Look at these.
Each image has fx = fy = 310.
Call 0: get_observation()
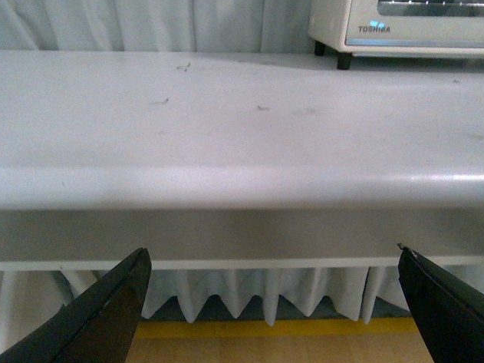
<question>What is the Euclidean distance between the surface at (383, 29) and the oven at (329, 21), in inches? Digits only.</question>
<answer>3.3</answer>
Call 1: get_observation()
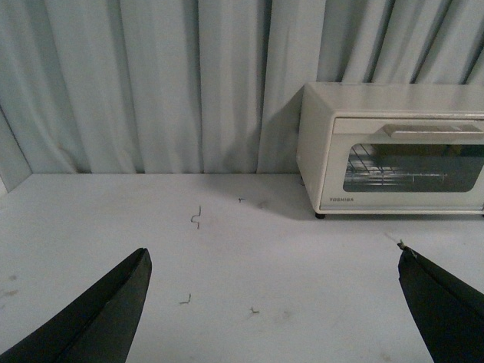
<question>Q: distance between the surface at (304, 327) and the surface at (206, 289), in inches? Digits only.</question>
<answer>5.3</answer>
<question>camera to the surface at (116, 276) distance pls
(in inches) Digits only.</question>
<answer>3.2</answer>
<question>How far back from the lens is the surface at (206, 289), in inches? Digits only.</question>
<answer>16.1</answer>
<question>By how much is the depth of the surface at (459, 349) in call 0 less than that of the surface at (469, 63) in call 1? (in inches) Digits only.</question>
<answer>19.8</answer>
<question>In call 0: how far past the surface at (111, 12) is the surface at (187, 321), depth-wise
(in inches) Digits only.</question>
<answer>14.0</answer>
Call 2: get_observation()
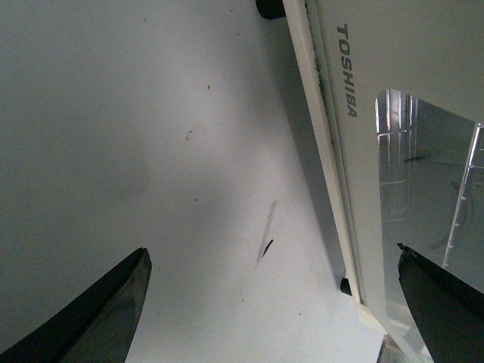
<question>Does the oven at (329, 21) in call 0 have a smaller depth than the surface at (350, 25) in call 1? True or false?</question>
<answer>True.</answer>
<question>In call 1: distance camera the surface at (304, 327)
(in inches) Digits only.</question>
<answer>14.1</answer>
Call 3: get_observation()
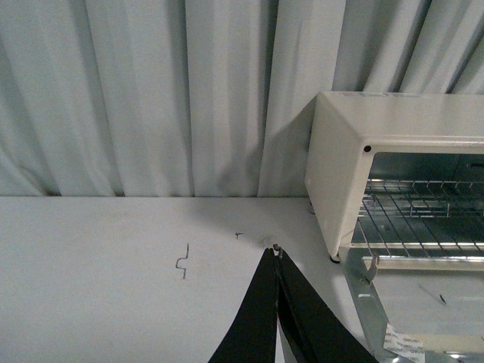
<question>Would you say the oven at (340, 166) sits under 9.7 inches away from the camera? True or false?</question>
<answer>False.</answer>
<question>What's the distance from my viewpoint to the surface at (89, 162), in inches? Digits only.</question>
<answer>20.6</answer>
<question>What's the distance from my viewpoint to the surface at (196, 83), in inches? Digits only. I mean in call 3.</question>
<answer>17.9</answer>
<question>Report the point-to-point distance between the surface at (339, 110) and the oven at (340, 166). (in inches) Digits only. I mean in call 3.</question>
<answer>2.9</answer>
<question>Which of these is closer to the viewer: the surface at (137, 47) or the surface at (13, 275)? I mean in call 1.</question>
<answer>surface at (13, 275)</answer>
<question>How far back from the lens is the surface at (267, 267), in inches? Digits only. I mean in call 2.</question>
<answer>7.7</answer>
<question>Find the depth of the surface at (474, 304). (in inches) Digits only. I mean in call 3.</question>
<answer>14.9</answer>
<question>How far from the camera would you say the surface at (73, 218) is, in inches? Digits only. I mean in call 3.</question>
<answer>20.7</answer>
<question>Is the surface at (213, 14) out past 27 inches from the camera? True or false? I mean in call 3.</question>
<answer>False.</answer>
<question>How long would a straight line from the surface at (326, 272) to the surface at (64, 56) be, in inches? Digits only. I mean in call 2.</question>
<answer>10.7</answer>
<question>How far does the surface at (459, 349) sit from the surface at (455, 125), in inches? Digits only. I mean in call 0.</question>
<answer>10.3</answer>
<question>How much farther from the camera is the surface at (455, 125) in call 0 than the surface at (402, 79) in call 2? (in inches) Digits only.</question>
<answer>6.6</answer>
